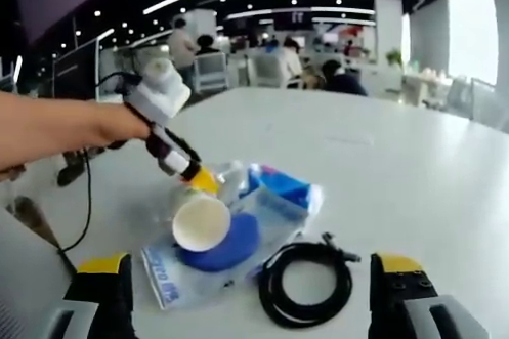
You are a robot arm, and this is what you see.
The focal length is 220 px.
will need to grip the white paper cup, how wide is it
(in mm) Best guess: 68 mm.
